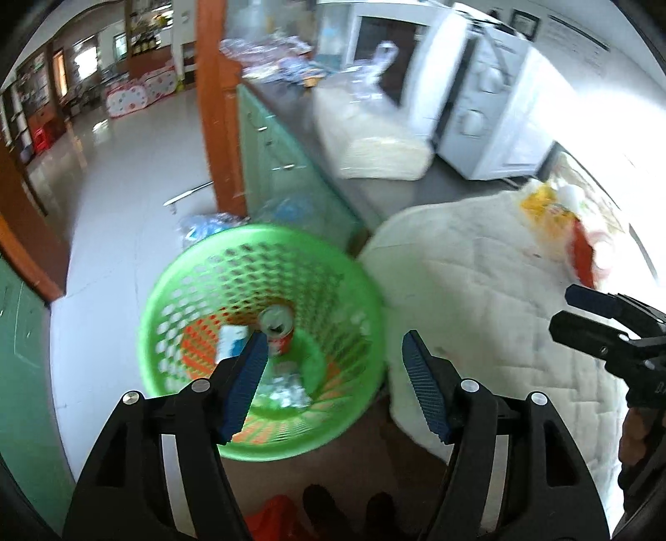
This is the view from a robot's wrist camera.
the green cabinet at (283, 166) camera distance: 19.5 inches
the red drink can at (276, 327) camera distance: 14.9 inches
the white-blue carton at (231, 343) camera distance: 13.8 inches
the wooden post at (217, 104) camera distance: 27.6 inches
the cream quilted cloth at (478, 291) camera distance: 8.6 inches
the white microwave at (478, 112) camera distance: 10.4 inches
